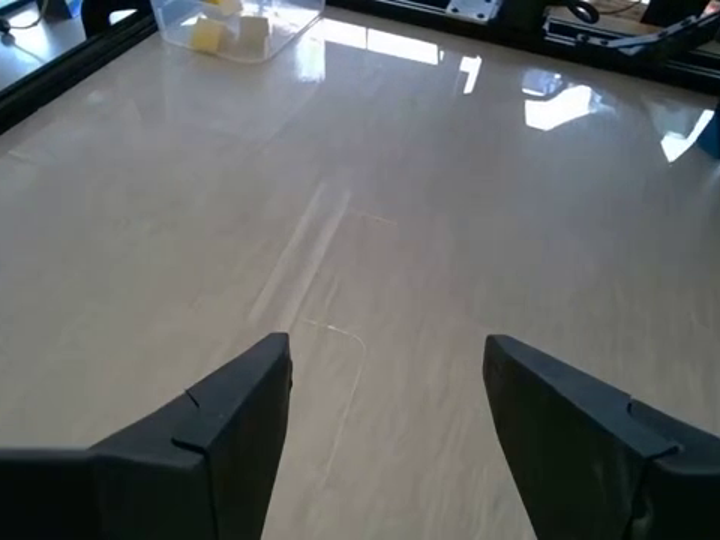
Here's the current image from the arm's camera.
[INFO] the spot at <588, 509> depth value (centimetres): 7.0
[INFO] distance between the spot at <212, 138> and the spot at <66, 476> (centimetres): 38.3
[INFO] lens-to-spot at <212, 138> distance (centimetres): 38.5
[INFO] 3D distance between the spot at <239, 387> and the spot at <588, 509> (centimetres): 5.4
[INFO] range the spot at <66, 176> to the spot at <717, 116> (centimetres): 54.9
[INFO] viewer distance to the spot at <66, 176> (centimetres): 33.6
